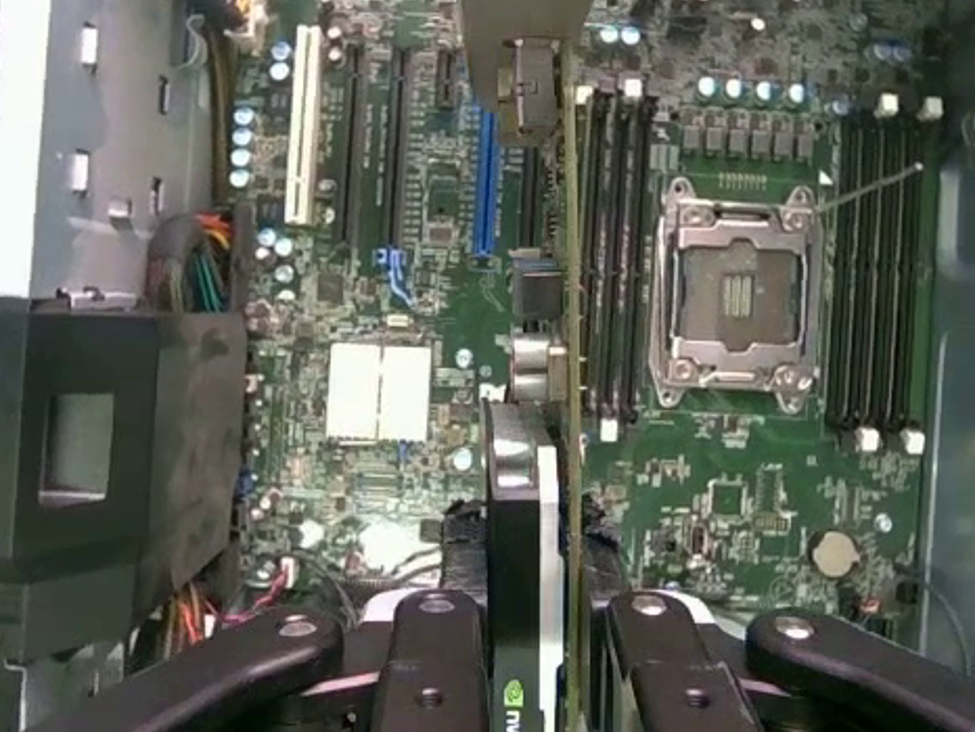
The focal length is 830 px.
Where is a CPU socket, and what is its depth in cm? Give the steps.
Position in the image: (733, 327)
Opposite edges: (731, 389), (741, 203)
Apparent span = √((741 − 731)² + (389 − 203)²) = 186 px
Actual span ≈ 8.6 cm
Distance = focal length × actual span / apparent span = 830 × 8.6 / 186 = 38.4 cm
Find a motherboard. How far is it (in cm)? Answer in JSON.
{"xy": [762, 107], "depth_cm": 38.2}
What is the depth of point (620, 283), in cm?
37.9
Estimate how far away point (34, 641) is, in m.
0.24
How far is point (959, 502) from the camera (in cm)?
35.3
